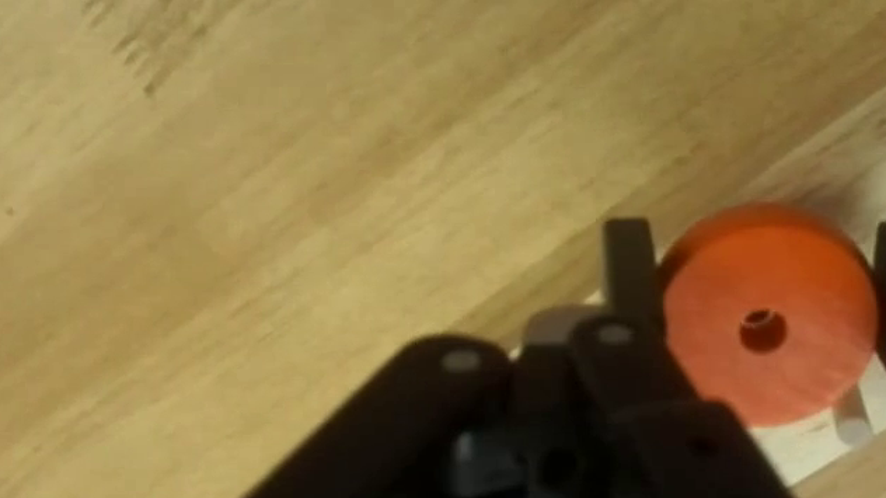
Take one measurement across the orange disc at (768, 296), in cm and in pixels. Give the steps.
True span ≈ 3.6 cm
Opposite edges: (758, 203), (782, 425)
Span in pixels = √((782 - 758)² + (425 - 203)²) = 223 px
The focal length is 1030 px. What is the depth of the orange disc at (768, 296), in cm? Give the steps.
Distance from the camera = focal length · true span / span in pixels = 1030 · 3.6 / 223 = 16.6 cm
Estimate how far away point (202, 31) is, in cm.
20.6
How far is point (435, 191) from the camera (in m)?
0.208
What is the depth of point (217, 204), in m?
0.216
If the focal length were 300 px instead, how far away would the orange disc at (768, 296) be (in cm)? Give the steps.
Distance from the camera = focal length · true span / span in pixels = 300 · 3.6 / 223 = 4.8 cm
